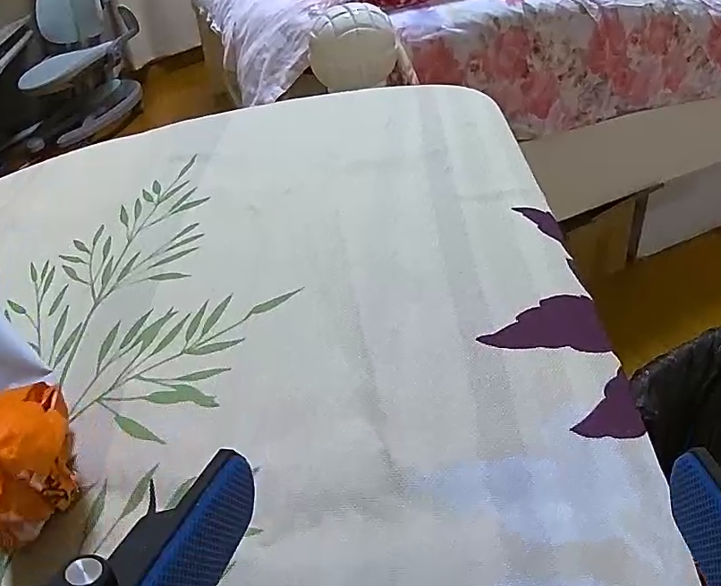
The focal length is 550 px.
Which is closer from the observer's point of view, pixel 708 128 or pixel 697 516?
pixel 697 516

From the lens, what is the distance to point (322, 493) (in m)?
0.149

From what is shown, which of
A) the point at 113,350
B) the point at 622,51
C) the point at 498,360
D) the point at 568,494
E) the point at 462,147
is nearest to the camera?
the point at 568,494

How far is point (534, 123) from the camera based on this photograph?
698mm

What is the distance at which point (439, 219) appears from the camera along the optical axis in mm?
235

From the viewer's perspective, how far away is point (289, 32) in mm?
581

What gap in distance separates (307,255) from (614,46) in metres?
0.659

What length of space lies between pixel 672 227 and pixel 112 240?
113.8cm

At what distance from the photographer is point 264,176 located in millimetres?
282

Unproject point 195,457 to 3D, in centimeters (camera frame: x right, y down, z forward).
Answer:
(-5.3, 5.0, 16.3)

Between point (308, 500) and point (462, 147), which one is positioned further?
point (462, 147)

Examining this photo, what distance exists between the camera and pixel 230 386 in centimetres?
18.2

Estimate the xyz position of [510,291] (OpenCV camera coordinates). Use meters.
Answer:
(0.055, -0.001, 0.199)

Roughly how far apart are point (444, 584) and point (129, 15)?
2.528 metres

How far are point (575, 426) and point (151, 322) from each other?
6.39 inches

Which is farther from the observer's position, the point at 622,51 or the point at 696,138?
the point at 696,138

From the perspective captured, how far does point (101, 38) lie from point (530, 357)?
2587 millimetres

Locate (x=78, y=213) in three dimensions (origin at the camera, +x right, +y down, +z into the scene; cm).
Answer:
(-16.9, -4.7, 29.4)

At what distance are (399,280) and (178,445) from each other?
0.101 metres

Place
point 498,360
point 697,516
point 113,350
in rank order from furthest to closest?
point 113,350
point 498,360
point 697,516

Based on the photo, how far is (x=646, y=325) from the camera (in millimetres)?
964

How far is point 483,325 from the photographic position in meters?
0.187

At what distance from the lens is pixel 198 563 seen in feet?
0.297
